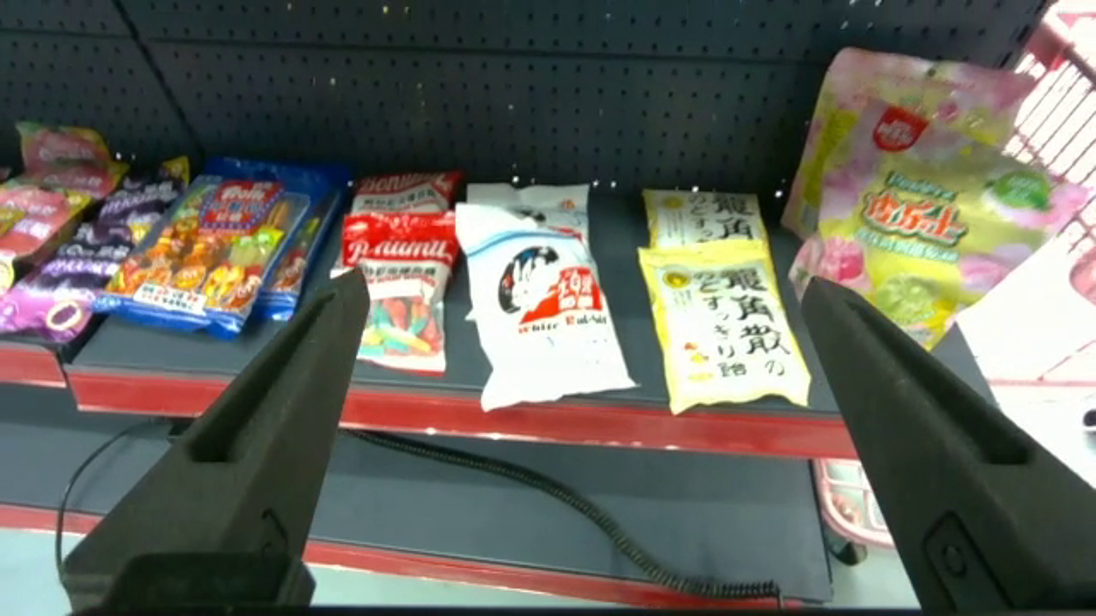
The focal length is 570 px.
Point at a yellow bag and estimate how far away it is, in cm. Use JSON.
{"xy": [720, 317], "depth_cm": 53.1}
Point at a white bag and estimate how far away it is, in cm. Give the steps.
Location: (540, 300)
Opposite edges: (472, 307), (601, 289)
Span in the image = √((601 - 472)² + (307 - 289)²) = 130 px
Physical span ≈ 12.1 cm
Depth = focal length · physical span / span in the image = 570 · 12.1 / 130 = 53.1 cm
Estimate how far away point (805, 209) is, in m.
0.603
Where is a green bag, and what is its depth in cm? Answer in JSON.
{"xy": [925, 189], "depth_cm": 45.3}
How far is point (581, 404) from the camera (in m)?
0.496
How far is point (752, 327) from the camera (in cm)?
52.3
